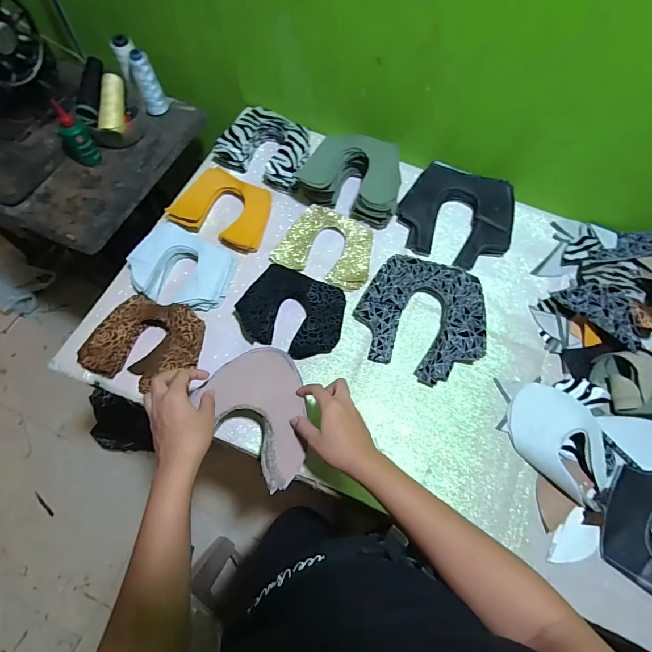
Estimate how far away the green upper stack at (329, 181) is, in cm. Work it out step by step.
Edges: (296, 181), (400, 181)
True size ≈ 18.6 cm
Apparent size = 400 - 296 = 104 px
Focal length ≈ 380 px
Distance = focal length · true size / apparent size = 380 · 18.6 / 104 = 68.0 cm
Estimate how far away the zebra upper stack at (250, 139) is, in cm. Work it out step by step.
Edges: (225, 129), (305, 162)
True size ≈ 16.3 cm
Apparent size = √((305 - 225)² + (162 - 129)²) = 87 px
Distance = focal length · true size / apparent size = 380 · 16.3 / 87 = 71.2 cm
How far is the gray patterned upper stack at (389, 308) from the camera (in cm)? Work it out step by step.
Edges: (353, 317), (486, 317)
True size ≈ 20.9 cm
Apparent size = 486 - 353 = 133 px
Distance = focal length · true size / apparent size = 380 · 20.9 / 133 = 59.7 cm
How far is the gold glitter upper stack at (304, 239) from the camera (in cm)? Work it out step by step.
Edges: (277, 245), (367, 280)
True size ≈ 16.9 cm
Apparent size = √((367 - 277)² + (280 - 245)²) = 97 px
Distance = focal length · true size / apparent size = 380 · 16.9 / 97 = 66.2 cm
